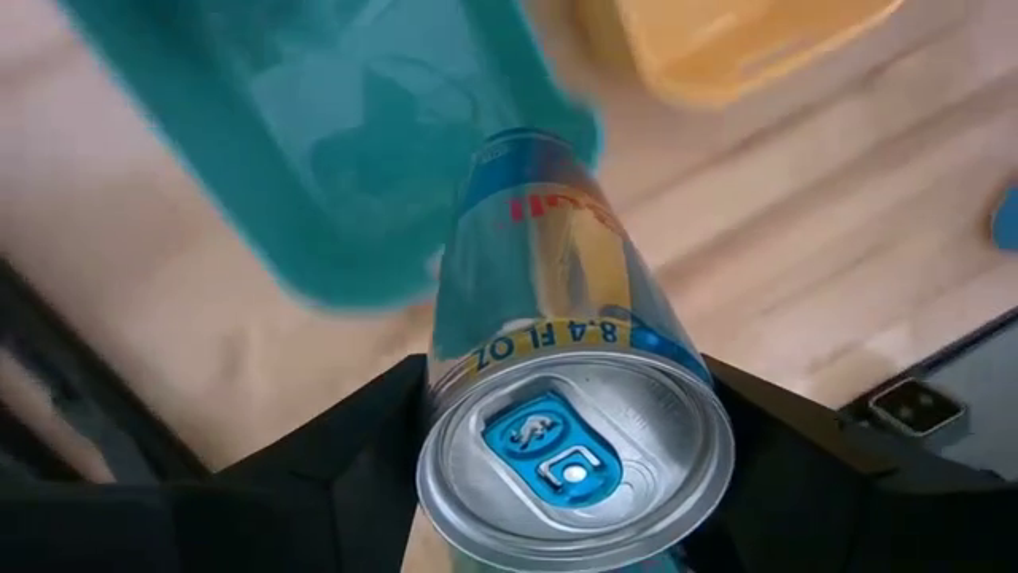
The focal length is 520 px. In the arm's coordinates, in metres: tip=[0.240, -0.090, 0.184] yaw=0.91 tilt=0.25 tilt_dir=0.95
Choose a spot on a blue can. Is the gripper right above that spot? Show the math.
Blue can: pixel (555, 344)
Spot straight below the gripper: (561, 381)
Offset right in the image ~ -0.011 m
Offset up in the image ~ 0.022 m
Image right, in the arm's axes = (cos(yaw), sin(yaw)) = (cos(0.91), sin(0.91)) = (0.614, 0.790)
Image up, in the arm's axes = (-sin(yaw), cos(yaw)) = (-0.790, 0.614)
Move = offset right * image right + offset up * image up = -0.011 * (0.614, 0.790) + 0.022 * (-0.790, 0.614) = (-0.024, 0.005) m
Goal = tip + move = (0.240, -0.090) + (-0.024, 0.005) = (0.216, -0.085) m
Length of the move = sqrt((-0.024)**2 + 0.005**2) = 0.025 m
Lined up (within 0.02 m)? 0.025 >= 0.02, so no
